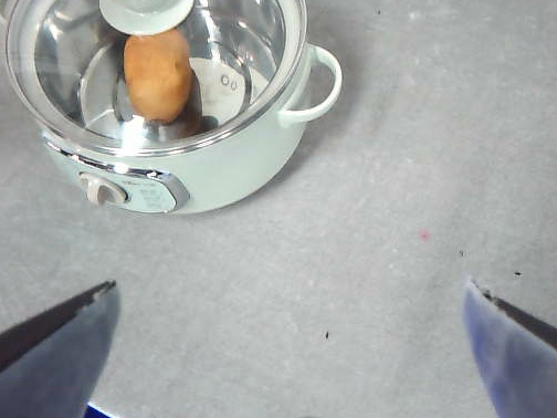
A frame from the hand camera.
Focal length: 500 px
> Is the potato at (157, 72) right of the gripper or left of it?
Left
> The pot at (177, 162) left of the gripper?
Yes
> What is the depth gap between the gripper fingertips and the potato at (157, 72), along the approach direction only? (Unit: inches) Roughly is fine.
~13 in
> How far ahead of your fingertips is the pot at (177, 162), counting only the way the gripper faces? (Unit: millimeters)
~240 mm
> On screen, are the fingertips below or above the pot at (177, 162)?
Below
